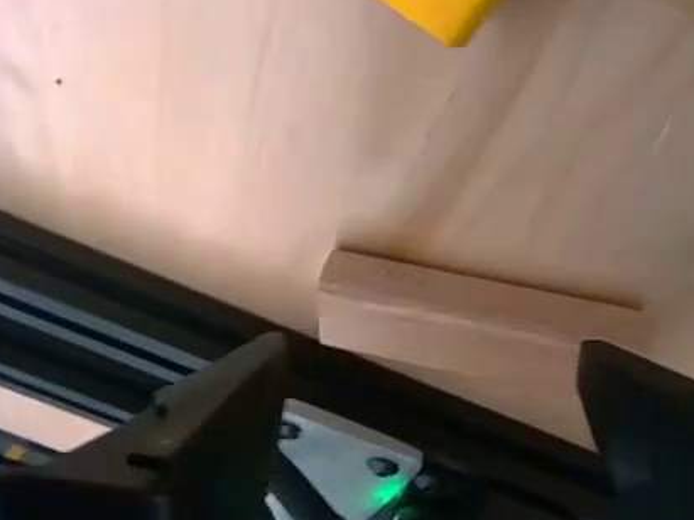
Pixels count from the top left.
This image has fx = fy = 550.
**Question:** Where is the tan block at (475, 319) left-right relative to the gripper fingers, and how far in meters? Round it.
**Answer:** Right: 0.01 m

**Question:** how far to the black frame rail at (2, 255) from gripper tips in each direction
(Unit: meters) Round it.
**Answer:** Left: 0.12 m, up: 0.01 m and forward: 0.05 m

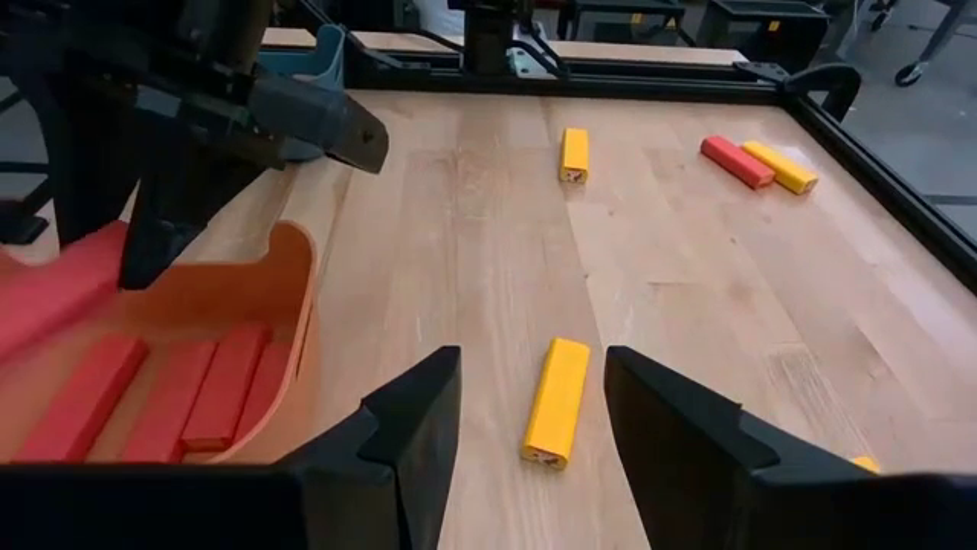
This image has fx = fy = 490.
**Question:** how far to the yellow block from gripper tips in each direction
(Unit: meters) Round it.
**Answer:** Right: 0.03 m, down: 0.10 m and forward: 0.13 m

